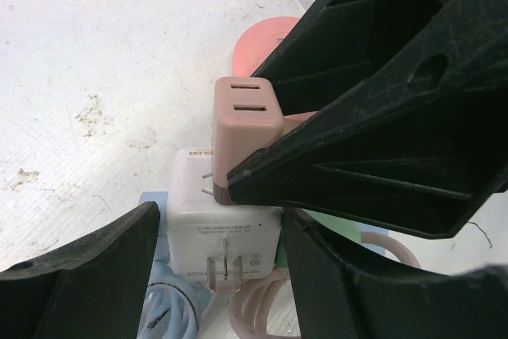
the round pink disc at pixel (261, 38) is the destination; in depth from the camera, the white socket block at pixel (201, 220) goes farther
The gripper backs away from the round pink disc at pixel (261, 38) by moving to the left.
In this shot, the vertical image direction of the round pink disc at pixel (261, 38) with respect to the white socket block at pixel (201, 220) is up.
